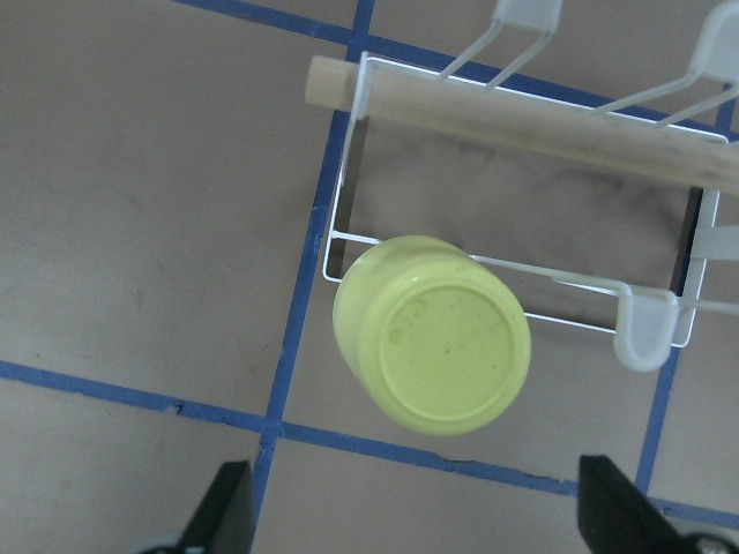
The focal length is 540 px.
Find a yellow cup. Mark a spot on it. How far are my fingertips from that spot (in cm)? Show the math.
Where the fingertips would meet: pixel (411, 470), depth ≈ 16.0 cm
Yellow cup: pixel (432, 331), depth ≈ 17.0 cm
Ahead = object depth - fingertip depth = 17.0 - 16.0 = 1.0 cm
Right of the fingertips ≈ 0.7 cm
Down from the fingertips ≈ -4.0 cm
Straight-line distance = √(ahead² + right² + down²) = √(1.0² + 0.7² + (-4.0)²) = 4.2 cm
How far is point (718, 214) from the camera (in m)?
0.333
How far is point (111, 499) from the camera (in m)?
0.322
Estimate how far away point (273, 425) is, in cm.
32.6
